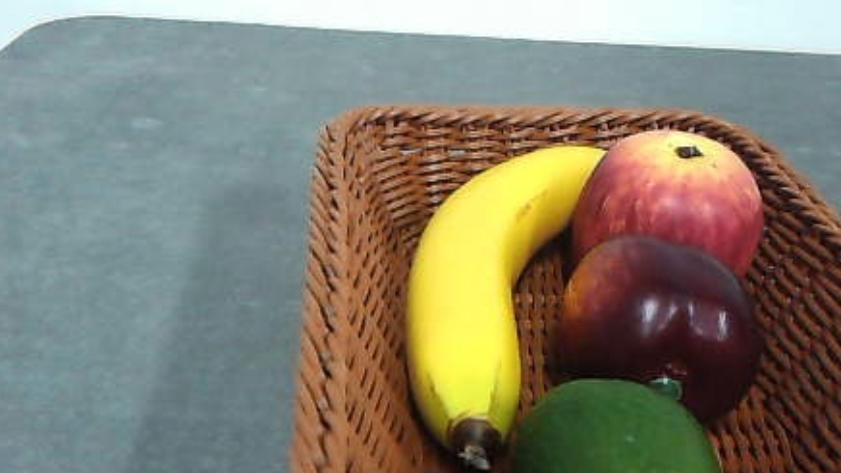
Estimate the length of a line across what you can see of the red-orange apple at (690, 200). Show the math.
Actual span ≈ 6.5 cm
Endpoints: (584, 190), (762, 208)
Span in the image = √((762 - 584)² + (208 - 190)²) = 179 px
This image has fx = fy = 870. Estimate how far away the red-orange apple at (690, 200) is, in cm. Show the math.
Distance from the camera = focal length · actual span / span in the image = 870 · 6.5 / 179 = 31.6 cm
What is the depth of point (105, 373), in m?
0.32
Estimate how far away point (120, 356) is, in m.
0.33
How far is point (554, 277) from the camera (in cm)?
37.5
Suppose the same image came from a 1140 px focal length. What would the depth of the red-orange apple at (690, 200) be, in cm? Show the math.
Distance from the camera = focal length · actual span / span in the image = 1140 · 6.5 / 179 = 41.4 cm
